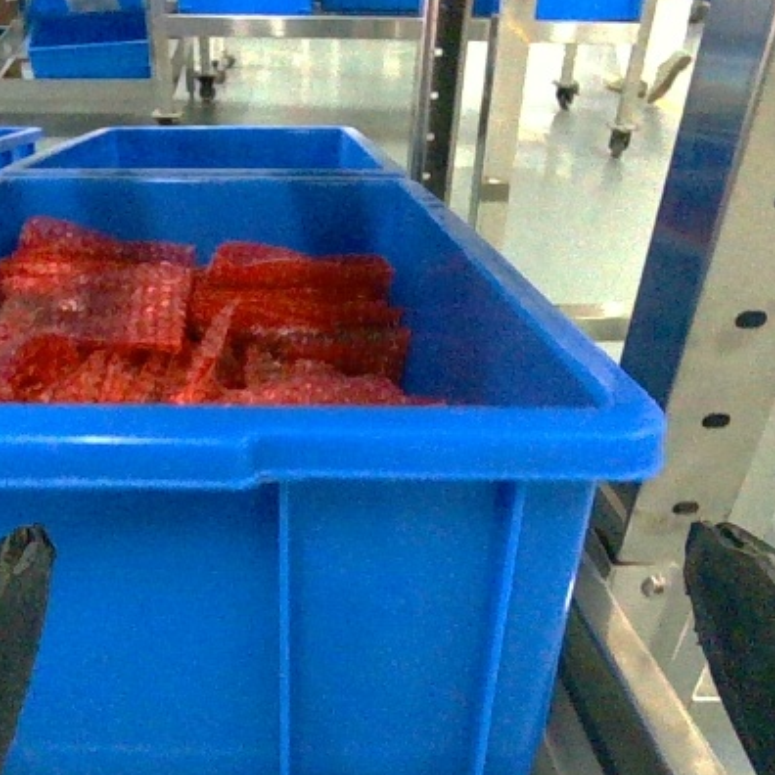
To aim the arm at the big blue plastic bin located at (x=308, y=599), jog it 1 centimeter left and 10 centimeters down.
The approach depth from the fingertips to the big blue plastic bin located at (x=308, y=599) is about 9 centimeters.
